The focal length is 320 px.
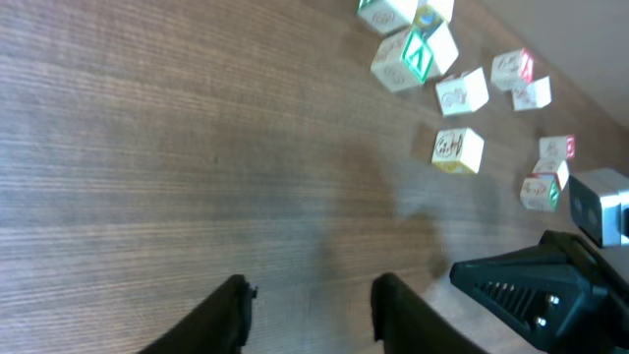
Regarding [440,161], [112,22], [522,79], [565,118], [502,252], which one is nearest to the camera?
[112,22]

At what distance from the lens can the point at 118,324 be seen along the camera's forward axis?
15.0cm

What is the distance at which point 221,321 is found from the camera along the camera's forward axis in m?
0.071

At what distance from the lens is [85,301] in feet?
0.470

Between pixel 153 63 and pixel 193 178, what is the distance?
0.061m

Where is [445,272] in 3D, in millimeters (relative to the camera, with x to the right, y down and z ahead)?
(126, 92, 307)

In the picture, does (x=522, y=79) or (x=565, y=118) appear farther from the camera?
(x=565, y=118)

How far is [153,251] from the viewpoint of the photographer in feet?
0.525

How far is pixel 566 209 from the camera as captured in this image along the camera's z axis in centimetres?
50.1

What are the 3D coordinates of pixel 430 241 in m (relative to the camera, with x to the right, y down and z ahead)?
(0.106, 0.059, 0.294)

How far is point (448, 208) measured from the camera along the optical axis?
0.311m

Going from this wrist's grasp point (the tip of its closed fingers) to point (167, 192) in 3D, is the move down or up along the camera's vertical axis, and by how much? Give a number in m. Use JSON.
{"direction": "up", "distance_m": 0.026}

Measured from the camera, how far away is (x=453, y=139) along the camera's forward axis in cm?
27.9

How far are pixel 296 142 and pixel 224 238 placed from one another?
7.6 cm

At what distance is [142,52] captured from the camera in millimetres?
158

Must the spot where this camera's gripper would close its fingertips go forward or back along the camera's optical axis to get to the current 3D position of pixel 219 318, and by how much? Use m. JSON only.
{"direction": "back", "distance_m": 0.025}

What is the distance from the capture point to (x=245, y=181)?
0.189 meters

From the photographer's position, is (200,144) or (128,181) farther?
(200,144)

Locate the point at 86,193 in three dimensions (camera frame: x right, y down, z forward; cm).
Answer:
(-10.4, 0.7, 14.4)

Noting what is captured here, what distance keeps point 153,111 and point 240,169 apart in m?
0.054

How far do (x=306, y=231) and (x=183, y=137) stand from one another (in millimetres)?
97

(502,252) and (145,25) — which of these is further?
(502,252)

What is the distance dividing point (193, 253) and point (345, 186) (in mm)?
113

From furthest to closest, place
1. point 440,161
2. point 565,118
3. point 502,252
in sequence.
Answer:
1. point 565,118
2. point 502,252
3. point 440,161

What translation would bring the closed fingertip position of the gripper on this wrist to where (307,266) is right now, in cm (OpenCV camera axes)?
(-0.5, 2.6, 11.8)

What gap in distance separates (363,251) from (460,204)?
0.140 m

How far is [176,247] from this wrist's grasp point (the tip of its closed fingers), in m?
0.101
